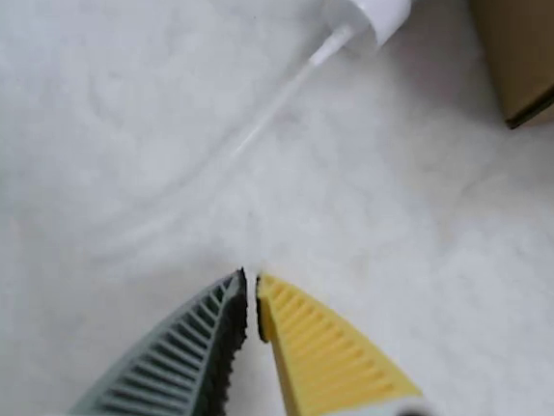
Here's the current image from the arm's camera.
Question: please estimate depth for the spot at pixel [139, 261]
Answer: roughly 0.153 meters

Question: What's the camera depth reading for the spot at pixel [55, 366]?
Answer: roughly 0.150 meters

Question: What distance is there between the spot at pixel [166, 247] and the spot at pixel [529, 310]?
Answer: roughly 0.122 meters

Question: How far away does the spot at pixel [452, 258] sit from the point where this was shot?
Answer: roughly 0.145 meters

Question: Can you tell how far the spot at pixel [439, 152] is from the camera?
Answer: roughly 0.151 meters

